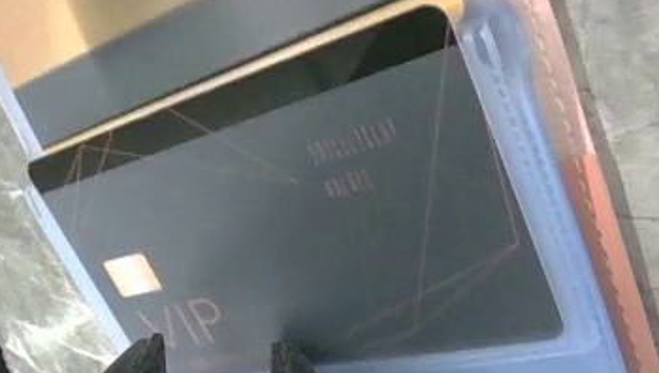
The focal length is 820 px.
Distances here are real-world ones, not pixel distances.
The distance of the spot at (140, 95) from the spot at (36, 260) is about 6.6 centimeters.
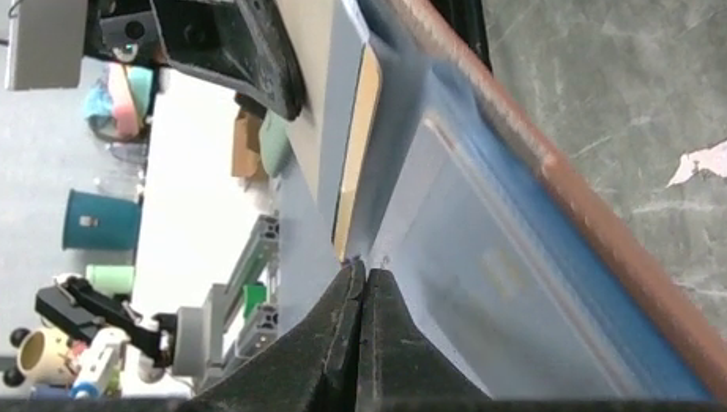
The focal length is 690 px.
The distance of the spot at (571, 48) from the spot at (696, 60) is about 8.3 centimeters.
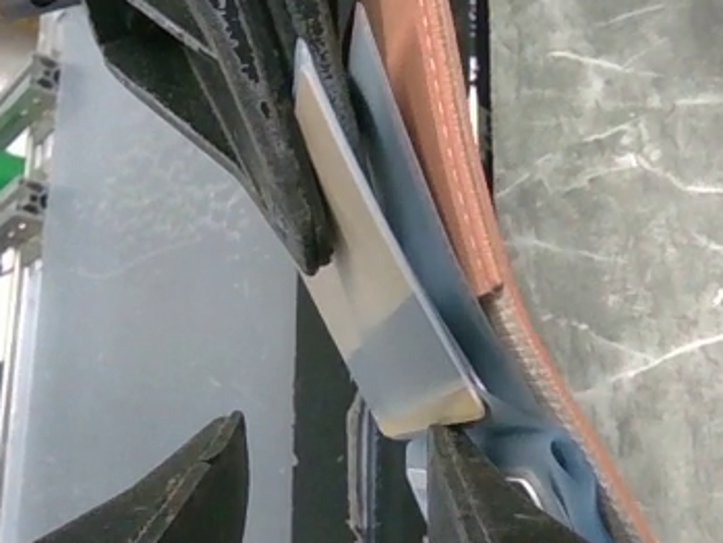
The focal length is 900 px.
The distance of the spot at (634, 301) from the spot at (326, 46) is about 18.1 centimeters.
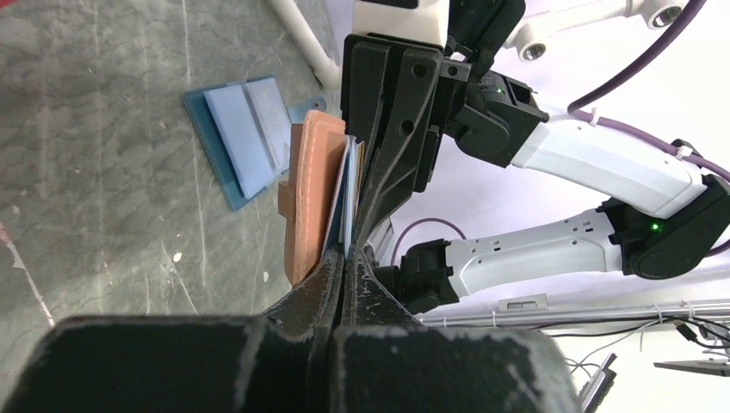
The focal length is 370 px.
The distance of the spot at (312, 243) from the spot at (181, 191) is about 18.4 centimeters.
